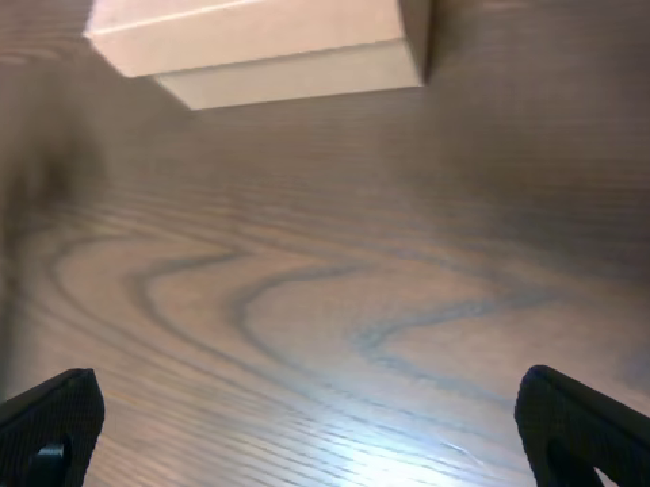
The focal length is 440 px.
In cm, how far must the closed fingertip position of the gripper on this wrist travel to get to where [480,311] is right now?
18.1

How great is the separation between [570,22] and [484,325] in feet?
0.621

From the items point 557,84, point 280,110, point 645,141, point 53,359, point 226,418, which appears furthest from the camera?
point 53,359

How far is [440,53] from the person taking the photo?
0.294m

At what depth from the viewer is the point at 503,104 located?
10.70 inches

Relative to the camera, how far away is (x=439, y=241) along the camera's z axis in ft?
0.878

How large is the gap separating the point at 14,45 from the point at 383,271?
1.708 ft

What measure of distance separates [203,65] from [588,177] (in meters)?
0.238

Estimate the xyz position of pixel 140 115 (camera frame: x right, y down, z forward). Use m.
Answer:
(-0.167, -0.115, 0.387)

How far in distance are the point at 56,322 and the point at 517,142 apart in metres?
0.386

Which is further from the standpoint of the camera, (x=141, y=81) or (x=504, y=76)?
(x=141, y=81)

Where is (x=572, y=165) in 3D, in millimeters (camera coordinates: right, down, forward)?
(138, -44, 250)

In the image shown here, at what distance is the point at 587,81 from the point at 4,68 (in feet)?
1.918

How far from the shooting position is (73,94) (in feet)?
1.413

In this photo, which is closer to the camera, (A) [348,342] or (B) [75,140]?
(A) [348,342]

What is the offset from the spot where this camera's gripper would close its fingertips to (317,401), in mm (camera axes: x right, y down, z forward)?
(-1, 64, 178)

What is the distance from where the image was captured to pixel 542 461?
0.086 m

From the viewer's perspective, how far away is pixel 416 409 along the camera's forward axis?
9.90 inches

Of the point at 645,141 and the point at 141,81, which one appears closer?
the point at 645,141

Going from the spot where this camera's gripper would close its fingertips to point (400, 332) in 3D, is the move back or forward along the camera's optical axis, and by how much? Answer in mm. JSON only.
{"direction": "forward", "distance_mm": 170}

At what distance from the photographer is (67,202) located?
0.399m

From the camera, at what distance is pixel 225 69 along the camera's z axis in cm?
29.5

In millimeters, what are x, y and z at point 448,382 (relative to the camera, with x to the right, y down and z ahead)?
(69, 78, 248)

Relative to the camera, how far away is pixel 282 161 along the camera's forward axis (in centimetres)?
32.1

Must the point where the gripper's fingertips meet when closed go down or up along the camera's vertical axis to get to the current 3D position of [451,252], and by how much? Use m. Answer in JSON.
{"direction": "up", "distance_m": 0.029}

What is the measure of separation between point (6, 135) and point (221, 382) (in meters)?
0.384

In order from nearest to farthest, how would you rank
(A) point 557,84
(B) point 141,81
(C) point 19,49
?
(A) point 557,84, (B) point 141,81, (C) point 19,49
